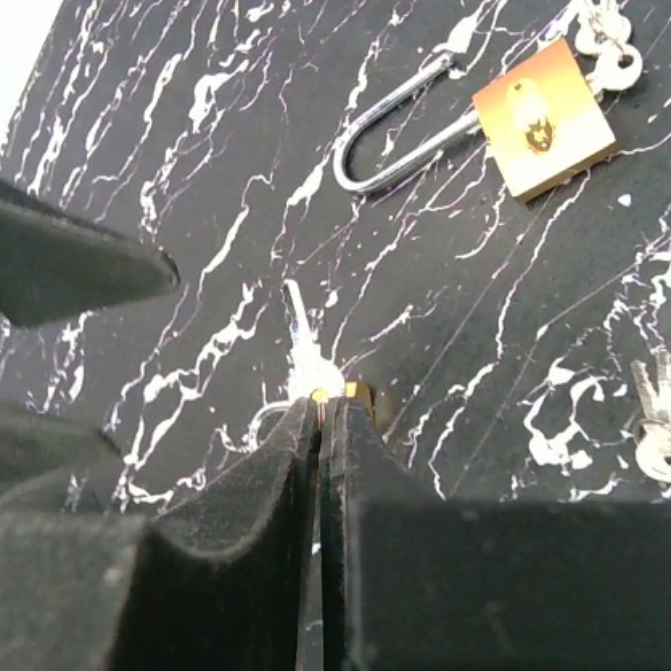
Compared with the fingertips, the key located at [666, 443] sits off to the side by 118 mm right.
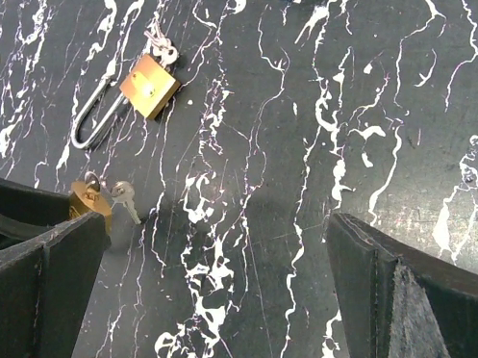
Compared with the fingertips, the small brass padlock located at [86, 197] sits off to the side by 108 mm left.
